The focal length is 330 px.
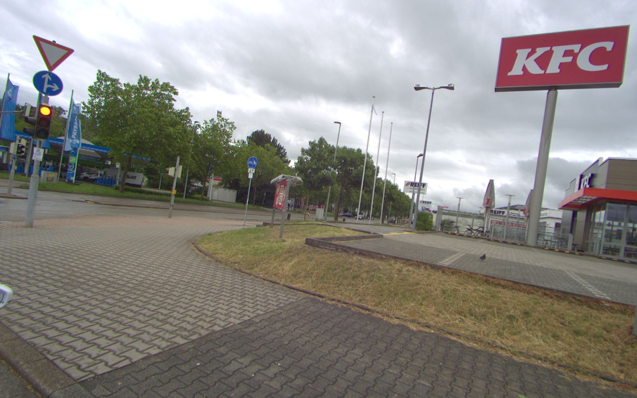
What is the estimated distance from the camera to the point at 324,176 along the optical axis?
28.6 m

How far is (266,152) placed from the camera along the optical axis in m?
59.1

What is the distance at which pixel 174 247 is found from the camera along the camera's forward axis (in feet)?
25.1

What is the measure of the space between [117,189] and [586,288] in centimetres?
4596

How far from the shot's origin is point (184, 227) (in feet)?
41.5

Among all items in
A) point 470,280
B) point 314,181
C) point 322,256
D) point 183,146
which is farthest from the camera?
point 183,146

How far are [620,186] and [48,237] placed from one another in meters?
24.6

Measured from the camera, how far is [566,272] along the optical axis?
8.20 meters

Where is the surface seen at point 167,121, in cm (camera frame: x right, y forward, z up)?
(-1570, 3363, 853)

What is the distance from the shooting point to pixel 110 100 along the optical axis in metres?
34.8

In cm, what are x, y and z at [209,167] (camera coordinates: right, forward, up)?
(-1594, 4744, 561)

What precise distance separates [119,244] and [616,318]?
892cm

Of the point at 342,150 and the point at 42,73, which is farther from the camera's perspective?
the point at 342,150

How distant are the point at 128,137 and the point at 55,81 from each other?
2598cm

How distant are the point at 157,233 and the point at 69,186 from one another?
34713 mm

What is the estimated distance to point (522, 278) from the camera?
6215mm

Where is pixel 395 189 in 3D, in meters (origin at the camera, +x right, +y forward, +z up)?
(14.39, 62.34, 3.36)

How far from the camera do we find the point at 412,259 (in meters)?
6.70

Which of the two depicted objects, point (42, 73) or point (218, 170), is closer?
point (42, 73)

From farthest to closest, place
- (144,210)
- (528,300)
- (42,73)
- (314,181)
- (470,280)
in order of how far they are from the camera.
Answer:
(314,181), (144,210), (42,73), (470,280), (528,300)

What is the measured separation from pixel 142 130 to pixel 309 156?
15.8m

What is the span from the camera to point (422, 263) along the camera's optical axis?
225 inches

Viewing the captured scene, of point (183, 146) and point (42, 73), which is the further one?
point (183, 146)
